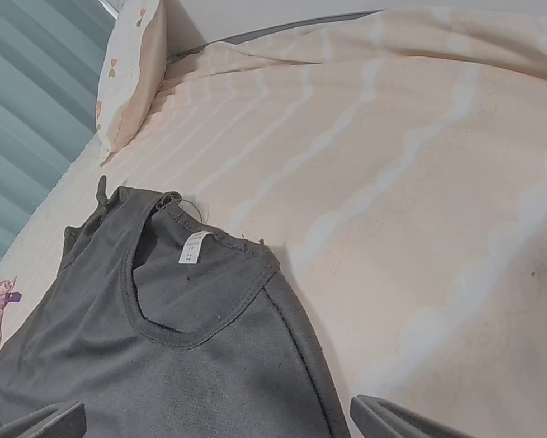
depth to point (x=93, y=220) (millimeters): 343
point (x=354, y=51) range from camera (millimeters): 261
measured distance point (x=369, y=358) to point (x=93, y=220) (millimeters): 369
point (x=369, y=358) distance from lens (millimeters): 114
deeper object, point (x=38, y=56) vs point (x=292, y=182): point (x=38, y=56)
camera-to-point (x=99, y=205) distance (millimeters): 354
